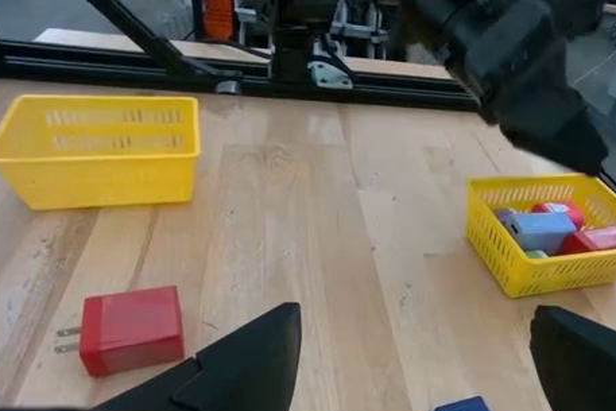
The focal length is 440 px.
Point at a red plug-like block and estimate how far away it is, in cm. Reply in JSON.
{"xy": [131, 338], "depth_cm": 26.1}
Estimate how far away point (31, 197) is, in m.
0.35
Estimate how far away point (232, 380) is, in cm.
6.7
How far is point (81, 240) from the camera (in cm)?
34.6
